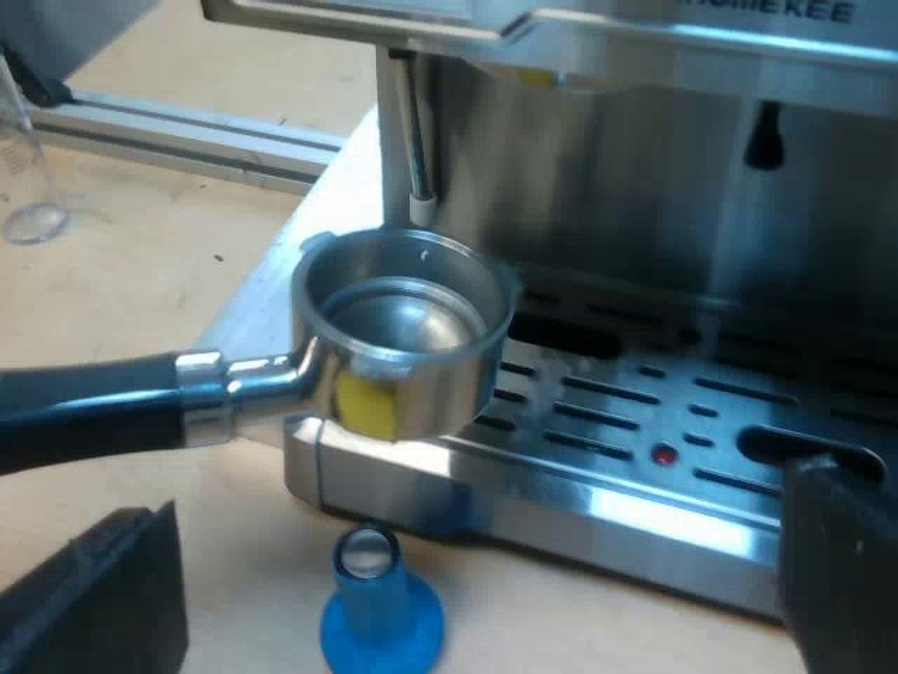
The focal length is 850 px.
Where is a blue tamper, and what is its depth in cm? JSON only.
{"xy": [382, 624], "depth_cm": 31.9}
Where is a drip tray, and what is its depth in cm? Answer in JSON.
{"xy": [637, 431], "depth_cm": 35.3}
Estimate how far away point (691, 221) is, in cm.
38.0
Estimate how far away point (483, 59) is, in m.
0.23
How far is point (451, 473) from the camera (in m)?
0.35
